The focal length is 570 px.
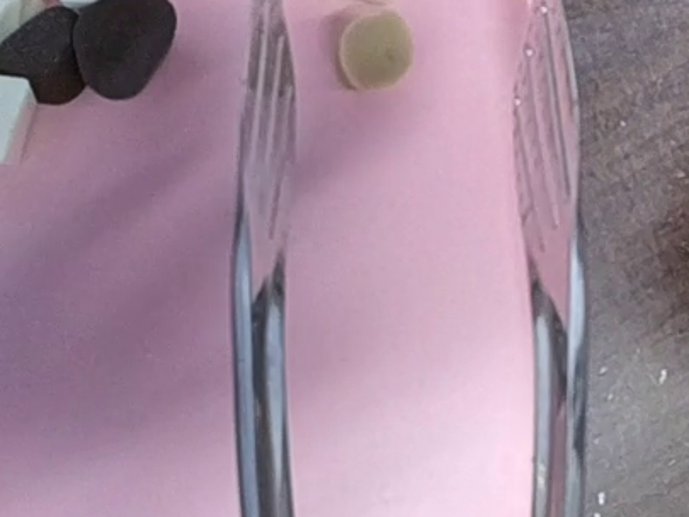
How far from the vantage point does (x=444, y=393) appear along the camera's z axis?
17.4cm

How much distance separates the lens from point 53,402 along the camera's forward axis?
0.165 meters

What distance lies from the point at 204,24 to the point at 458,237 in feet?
0.351

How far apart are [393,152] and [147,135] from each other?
0.253 feet

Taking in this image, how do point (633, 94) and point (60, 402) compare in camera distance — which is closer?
point (60, 402)

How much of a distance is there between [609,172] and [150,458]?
181 millimetres

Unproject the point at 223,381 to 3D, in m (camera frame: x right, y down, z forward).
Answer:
(-0.037, 0.037, 0.169)

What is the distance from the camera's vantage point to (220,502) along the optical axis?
0.167m

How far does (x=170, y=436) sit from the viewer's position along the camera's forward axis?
16.7cm

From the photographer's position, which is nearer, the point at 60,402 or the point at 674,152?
the point at 60,402

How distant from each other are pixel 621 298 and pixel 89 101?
0.190 m

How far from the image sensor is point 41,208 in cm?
16.7

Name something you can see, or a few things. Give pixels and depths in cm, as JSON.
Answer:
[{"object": "loose chocolate", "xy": [123, 38], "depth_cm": 15.3}]

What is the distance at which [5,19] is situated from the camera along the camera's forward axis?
0.499 ft

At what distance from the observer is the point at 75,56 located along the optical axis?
155mm

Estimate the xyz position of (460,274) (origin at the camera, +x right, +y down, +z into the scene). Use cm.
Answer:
(3.6, 0.5, 17.6)

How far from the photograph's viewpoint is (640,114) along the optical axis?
186 mm
